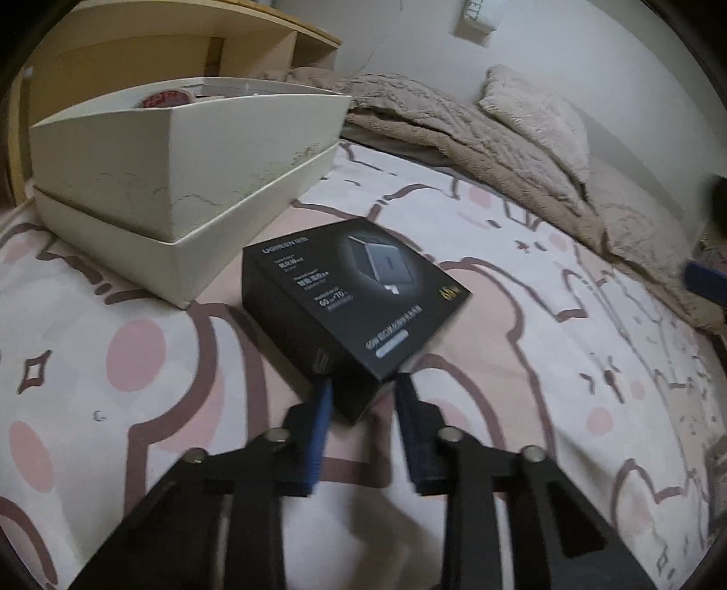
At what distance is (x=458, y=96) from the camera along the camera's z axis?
70.6 centimetres

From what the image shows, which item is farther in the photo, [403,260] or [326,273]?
[403,260]

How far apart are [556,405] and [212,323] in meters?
0.241

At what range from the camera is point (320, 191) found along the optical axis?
0.300 m

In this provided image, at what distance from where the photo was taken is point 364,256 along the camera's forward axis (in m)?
0.151

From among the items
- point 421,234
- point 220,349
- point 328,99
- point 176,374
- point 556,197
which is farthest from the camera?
point 556,197

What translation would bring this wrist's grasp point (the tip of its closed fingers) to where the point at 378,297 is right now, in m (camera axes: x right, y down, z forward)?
(0.009, -0.041, 0.000)

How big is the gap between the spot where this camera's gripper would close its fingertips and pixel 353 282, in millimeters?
49

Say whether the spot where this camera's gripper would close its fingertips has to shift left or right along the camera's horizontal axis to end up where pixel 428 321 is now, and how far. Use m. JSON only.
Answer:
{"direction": "right", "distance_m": 0.032}

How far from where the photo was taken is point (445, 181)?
0.436 m

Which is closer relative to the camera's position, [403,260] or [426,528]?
[426,528]

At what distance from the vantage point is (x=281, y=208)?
0.239 metres

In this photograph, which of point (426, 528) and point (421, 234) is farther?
point (421, 234)

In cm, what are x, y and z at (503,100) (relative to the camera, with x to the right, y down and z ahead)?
(37.6, -56.1, 50.5)

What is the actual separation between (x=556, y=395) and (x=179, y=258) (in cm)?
26.6

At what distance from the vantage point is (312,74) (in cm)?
49.0

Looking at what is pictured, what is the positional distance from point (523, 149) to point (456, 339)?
613 mm

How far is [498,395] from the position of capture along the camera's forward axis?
0.162 m

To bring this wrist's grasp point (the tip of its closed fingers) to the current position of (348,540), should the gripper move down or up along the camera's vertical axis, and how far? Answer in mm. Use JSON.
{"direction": "down", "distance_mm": 59}

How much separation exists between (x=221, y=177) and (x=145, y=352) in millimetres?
103

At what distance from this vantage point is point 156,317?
0.434ft

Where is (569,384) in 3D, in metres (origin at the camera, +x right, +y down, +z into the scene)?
(0.176, 0.061, 0.182)

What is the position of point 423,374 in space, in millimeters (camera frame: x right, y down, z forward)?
(38, 38, 163)

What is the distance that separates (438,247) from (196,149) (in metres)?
0.239

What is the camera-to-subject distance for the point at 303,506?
9.3 centimetres

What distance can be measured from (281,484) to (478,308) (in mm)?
207

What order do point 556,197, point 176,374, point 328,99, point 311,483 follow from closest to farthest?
point 311,483 → point 176,374 → point 328,99 → point 556,197
